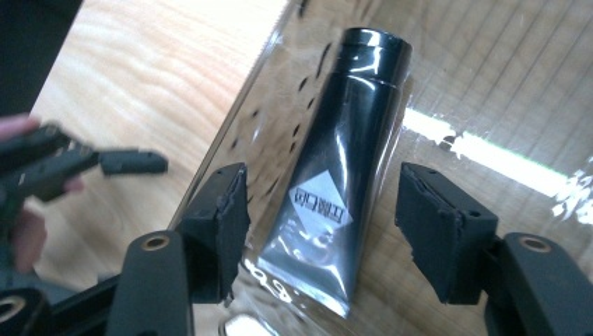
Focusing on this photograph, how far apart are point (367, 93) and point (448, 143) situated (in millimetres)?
54

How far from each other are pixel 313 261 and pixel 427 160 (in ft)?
0.270

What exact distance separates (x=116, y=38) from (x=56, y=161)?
0.142m

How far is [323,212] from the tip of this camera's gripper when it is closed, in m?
0.050

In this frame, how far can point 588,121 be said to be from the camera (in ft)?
0.462

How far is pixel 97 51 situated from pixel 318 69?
0.757 feet

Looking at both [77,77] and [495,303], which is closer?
[495,303]

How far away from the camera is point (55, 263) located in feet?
0.903

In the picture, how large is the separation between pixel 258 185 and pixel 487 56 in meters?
0.141

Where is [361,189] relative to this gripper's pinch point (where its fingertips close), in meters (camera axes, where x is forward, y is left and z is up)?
(0.041, -0.024, -0.005)

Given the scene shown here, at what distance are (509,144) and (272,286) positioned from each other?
155 millimetres

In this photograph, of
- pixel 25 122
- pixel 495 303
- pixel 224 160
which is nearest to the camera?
pixel 495 303

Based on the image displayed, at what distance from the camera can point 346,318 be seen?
0.173 meters

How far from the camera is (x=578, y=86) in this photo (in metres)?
0.143

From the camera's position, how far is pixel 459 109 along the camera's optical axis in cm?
16.1

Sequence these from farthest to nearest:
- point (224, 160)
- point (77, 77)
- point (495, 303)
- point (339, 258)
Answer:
1. point (77, 77)
2. point (339, 258)
3. point (224, 160)
4. point (495, 303)

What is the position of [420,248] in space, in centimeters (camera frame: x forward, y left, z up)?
(8.7, -3.6, -2.3)

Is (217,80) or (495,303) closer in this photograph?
(495,303)

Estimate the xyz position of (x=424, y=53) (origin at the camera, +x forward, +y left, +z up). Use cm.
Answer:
(17.0, -7.2, 6.4)

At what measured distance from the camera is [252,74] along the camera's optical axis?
4.88 inches

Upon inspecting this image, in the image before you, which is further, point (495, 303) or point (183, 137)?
point (183, 137)

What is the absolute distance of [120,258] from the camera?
0.801 feet

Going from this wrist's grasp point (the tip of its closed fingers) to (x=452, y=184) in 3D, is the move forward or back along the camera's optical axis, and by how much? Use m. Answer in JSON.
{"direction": "back", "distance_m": 0.028}

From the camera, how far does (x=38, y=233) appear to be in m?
0.199

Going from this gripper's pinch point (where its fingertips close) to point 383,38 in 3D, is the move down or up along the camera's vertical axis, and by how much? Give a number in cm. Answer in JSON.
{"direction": "up", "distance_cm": 6.7}

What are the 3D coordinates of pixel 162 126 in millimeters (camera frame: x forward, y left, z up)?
(239, 105, 32)

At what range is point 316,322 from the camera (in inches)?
7.08
